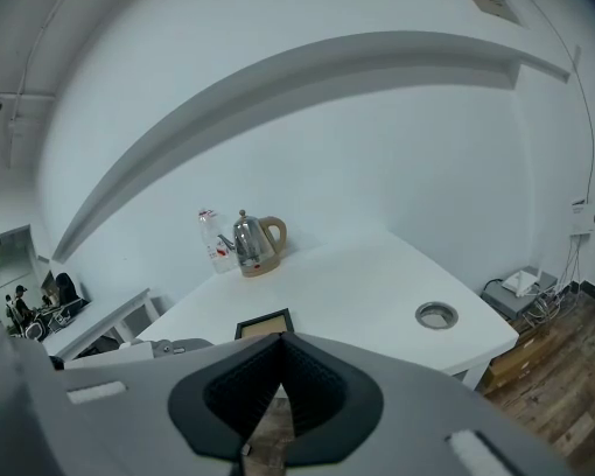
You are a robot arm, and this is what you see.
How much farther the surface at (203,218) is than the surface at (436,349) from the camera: 54.2 centimeters.
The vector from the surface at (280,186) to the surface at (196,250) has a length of 53.8 centimeters.
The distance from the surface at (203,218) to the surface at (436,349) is 84.0 centimeters.
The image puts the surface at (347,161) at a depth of 63.1 centimeters.
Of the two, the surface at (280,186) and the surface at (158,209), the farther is the surface at (158,209).
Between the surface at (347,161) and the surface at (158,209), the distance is 96.4 centimeters.
